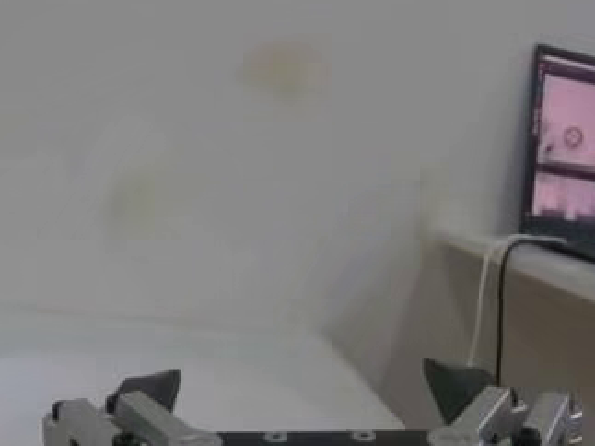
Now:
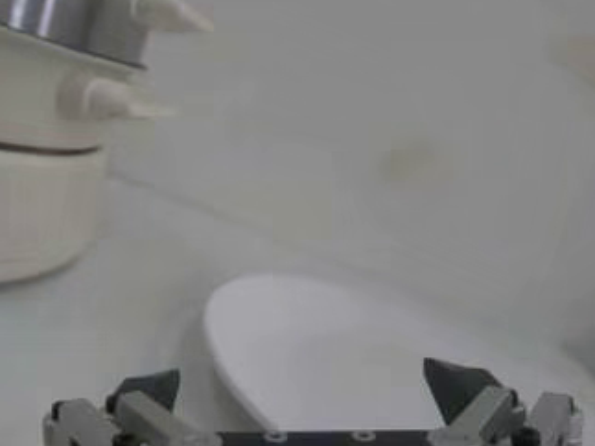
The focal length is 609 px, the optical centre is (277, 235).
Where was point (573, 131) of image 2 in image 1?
[275, 136]
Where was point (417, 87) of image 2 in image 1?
[117, 126]
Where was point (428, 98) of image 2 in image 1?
[131, 134]
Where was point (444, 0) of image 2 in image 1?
[120, 38]
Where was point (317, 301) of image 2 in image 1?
[22, 376]
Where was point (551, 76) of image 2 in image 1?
[241, 90]
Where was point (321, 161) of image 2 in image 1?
[40, 218]
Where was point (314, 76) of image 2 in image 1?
[8, 136]
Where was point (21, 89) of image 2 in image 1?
out of view
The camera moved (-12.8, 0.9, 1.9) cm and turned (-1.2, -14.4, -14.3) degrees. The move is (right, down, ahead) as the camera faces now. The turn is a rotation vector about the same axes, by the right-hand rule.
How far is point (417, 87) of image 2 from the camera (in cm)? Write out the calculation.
In image 1: (117, 126)
Lens distortion: small
Without the rotation = (117, 126) rotated by (1.2, 14.4, 14.3) degrees = (304, 99)
Shift in x = 304 - 417 = -113 px
Pixels from centre = 304 - 277 = 27 px
Depth = (focal length * move right - pixels from centre * move ahead) / shift = (609 * (-12.8) - 27 * 1.9) / (-113) = (-7795.2 - 51.3) / (-113) = -7846.5 / (-113) = 69.4 cm
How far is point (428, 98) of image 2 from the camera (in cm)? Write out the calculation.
In image 1: (131, 134)
Lens distortion: small
Without the rotation = (131, 134) rotated by (1.2, 14.4, 14.3) degrees = (315, 110)
Shift in x = 315 - 428 = -113 px
Pixels from centre = 315 - 277 = 38 px
Depth = (focal length * move right - pixels from centre * move ahead) / shift = (609 * (-12.8) - 38 * 1.9) / (-113) = (-7795.2 - 72.2) / (-113) = -7867.4 / (-113) = 69.6 cm
